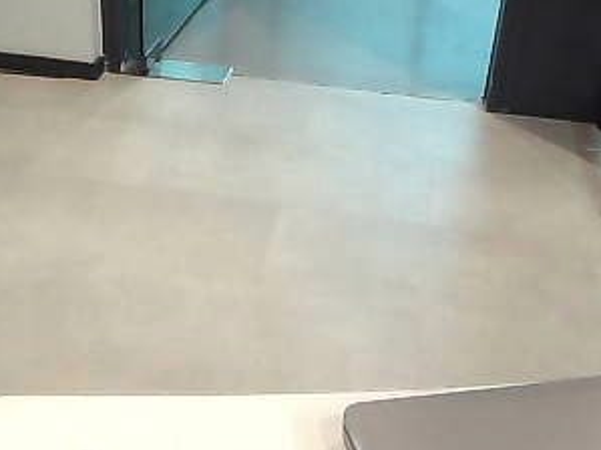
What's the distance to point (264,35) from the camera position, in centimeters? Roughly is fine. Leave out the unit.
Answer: 284
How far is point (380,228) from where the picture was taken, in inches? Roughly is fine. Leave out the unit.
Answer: 75
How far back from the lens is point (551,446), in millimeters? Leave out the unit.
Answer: 424
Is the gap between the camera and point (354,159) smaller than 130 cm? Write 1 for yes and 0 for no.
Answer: 0
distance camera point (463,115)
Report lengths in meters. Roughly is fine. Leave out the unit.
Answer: 2.40
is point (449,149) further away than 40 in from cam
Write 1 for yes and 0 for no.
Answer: 1
